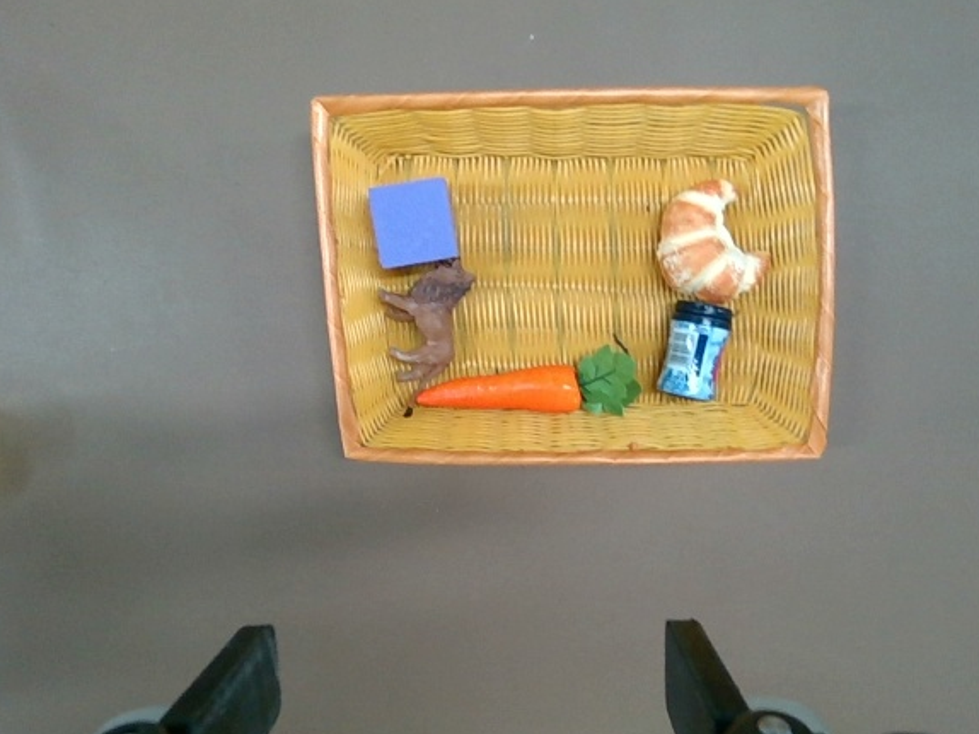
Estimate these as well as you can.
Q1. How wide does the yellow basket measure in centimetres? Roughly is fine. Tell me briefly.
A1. Looks like 40 centimeters.

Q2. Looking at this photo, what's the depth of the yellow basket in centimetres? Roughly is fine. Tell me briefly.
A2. 56 centimeters or so.

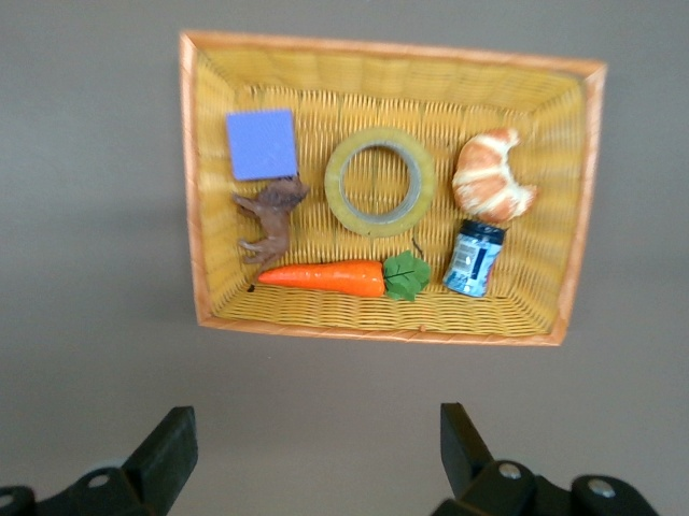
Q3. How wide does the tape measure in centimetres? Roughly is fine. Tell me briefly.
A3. Looks like 11 centimeters.

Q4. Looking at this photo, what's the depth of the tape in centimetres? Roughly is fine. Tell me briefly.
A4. 43 centimeters or so.

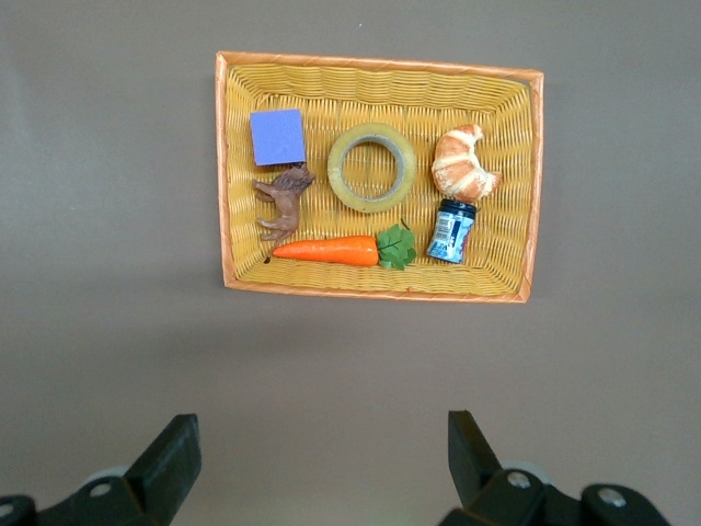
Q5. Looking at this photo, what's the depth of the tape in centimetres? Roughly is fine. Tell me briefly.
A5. 53 centimeters or so.

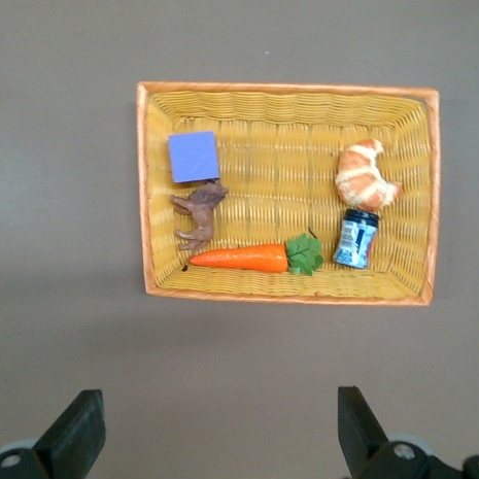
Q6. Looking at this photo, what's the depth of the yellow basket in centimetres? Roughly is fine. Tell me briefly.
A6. 57 centimeters or so.

